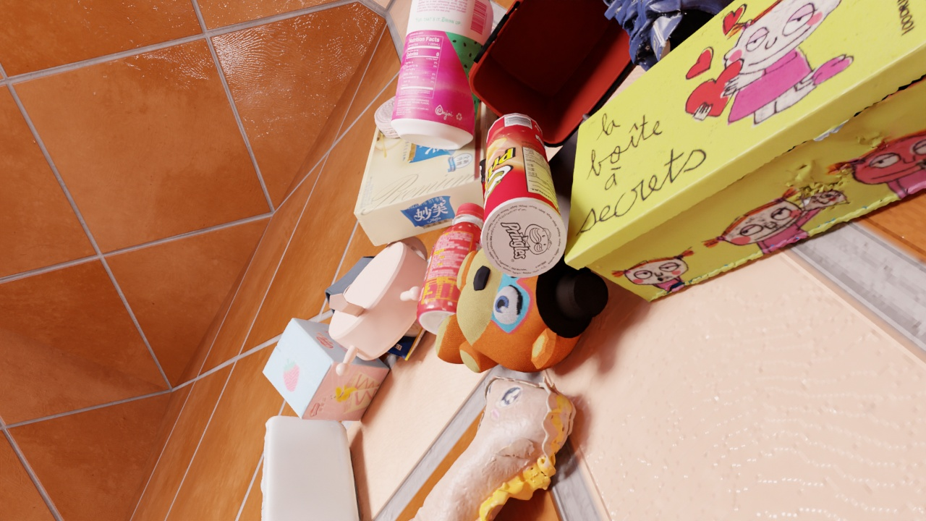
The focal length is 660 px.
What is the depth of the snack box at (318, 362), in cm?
77.5
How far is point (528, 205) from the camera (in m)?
0.472
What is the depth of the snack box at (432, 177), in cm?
78.8
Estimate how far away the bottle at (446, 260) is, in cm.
66.1
